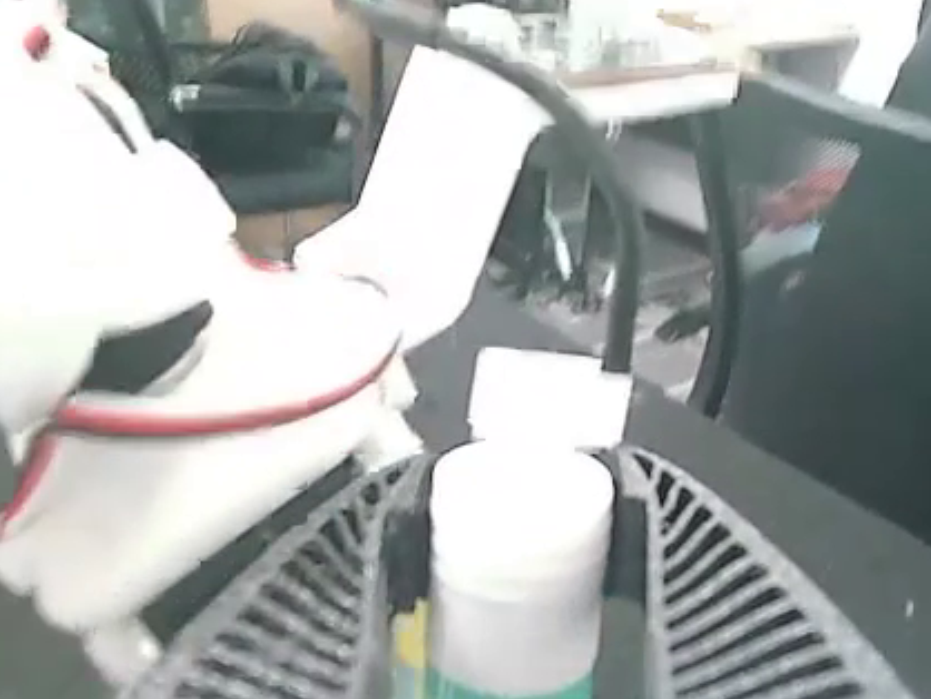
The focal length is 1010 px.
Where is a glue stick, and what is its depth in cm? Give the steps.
Position in the image: (520, 513)
Opposite edges: (429, 641), (596, 648)
Apparent size = √((596 − 429)² + (648 − 641)²) = 167 px
True size ≈ 2.1 cm
Distance from the camera = focal length × true size ÷ apparent size = 1010 × 2.1 ÷ 167 = 12.7 cm
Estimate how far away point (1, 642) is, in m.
0.429
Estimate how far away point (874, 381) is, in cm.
81.4
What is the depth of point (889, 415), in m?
0.808
